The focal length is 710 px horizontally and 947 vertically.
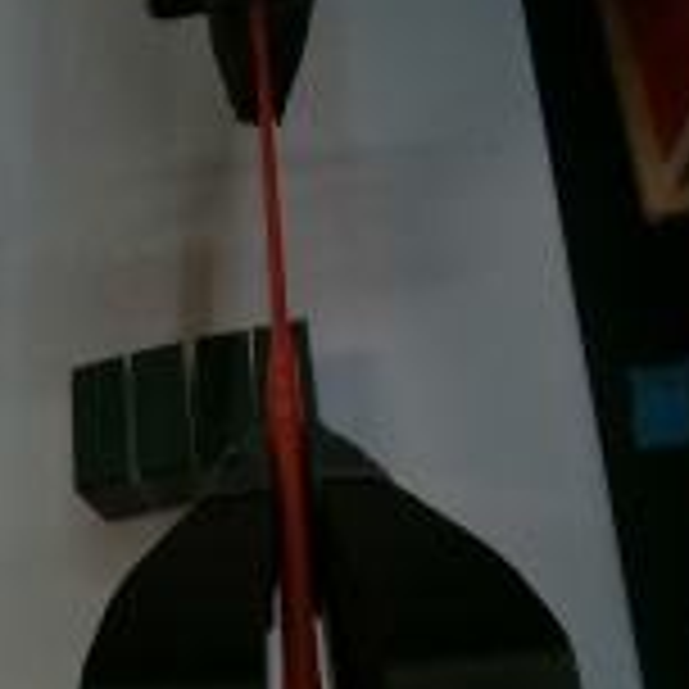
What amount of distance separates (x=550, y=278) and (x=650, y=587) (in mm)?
92

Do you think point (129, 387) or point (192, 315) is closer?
point (129, 387)

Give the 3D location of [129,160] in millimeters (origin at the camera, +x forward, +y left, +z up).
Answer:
(315, 98, 62)

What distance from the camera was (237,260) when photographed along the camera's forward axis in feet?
0.97

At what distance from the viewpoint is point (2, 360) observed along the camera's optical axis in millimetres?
289

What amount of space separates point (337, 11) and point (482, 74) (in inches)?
2.73

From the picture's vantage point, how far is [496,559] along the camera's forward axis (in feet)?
0.29

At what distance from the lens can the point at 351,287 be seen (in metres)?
0.29

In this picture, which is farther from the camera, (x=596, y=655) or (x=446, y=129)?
(x=446, y=129)

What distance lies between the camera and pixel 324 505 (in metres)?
0.10

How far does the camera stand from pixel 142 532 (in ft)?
0.87

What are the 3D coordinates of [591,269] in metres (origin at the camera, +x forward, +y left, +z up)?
(0.288, -0.094, 0.021)

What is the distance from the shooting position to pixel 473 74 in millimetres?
317

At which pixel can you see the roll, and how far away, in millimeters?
(160, 423), 230 millimeters

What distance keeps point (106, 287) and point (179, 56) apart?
0.302 ft

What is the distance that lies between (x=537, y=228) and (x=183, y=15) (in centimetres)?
17.8

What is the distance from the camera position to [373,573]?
0.285ft
